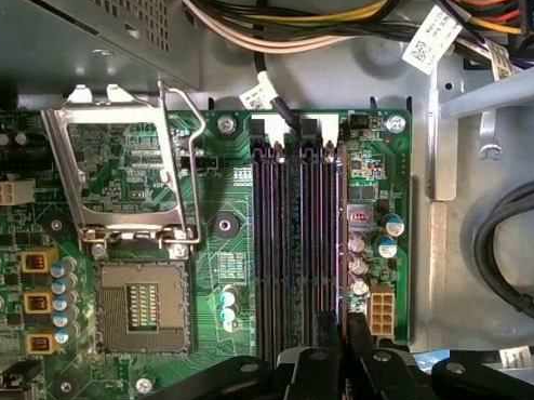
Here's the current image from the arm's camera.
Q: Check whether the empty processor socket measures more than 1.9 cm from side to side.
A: yes
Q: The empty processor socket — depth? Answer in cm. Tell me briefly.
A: Roughly 18.9 cm.
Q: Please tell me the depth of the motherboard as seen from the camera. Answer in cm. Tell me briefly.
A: Looks like 18.4 cm.
